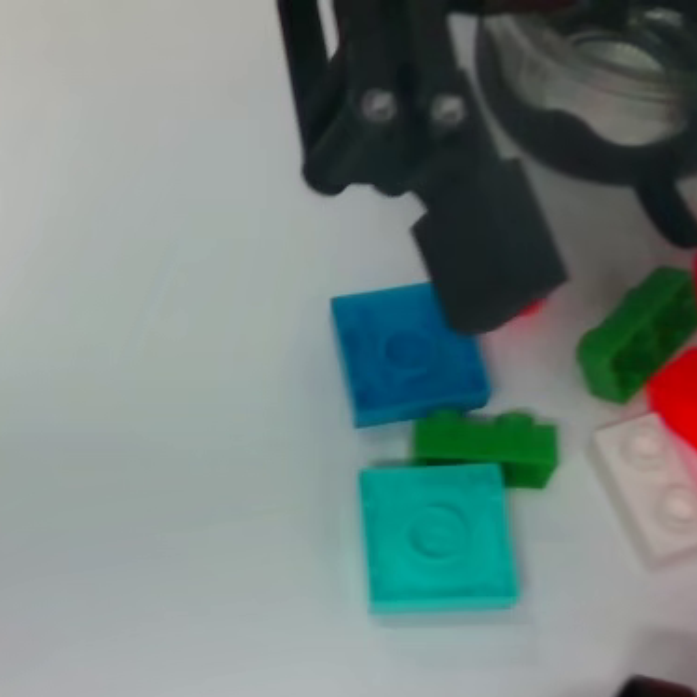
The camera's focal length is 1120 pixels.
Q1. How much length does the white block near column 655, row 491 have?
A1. 3cm.

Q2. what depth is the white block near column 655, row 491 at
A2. 26cm.

